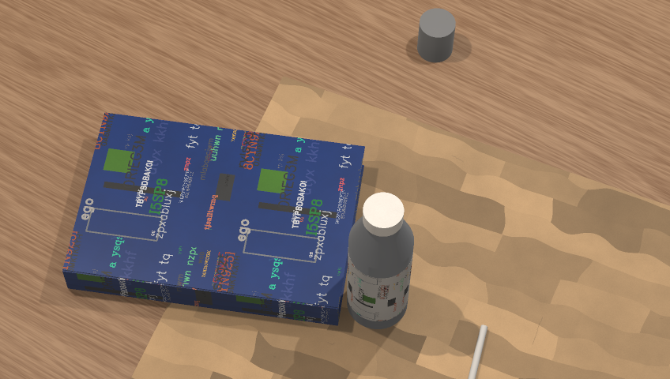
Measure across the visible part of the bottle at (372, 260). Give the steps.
Real size: about 4.8 cm
Endpoints: (347, 259), (411, 262)
Size in the image = sqrt((411 - 347)^2 + (262 - 259)^2) = 64 px
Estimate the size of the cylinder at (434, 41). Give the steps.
Real size: about 4.8 cm
Endpoints: (432, 62), (439, 9)
Size in the image = sqrt((439 - 432)^2 + (62 - 9)^2) = 53 px
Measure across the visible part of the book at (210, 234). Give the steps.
Real size: about 15.6 cm
Endpoints: (201, 306), (225, 128)
Size in the image = sqrt((225 - 201)^2 + (306 - 128)^2) = 180 px
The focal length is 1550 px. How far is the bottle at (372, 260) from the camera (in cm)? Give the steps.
Distance from the camera = focal length * real size / size in the image = 1550 * 4.8 / 64 = 116.2 cm
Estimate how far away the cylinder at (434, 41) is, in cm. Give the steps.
Distance from the camera = focal length * real size / size in the image = 1550 * 4.8 / 53 = 140.4 cm
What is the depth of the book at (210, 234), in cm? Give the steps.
Distance from the camera = focal length * real size / size in the image = 1550 * 15.6 / 180 = 134.3 cm
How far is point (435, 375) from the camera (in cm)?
122.5
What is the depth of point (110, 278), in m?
1.233
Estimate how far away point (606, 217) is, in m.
1.298
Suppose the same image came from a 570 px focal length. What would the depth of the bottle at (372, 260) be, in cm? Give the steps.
Distance from the camera = focal length * real size / size in the image = 570 * 4.8 / 64 = 42.8 cm
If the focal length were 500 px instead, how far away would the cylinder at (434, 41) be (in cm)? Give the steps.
Distance from the camera = focal length * real size / size in the image = 500 * 4.8 / 53 = 45.3 cm
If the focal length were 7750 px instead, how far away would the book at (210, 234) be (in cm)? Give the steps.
Distance from the camera = focal length * real size / size in the image = 7750 * 15.6 / 180 = 671.7 cm
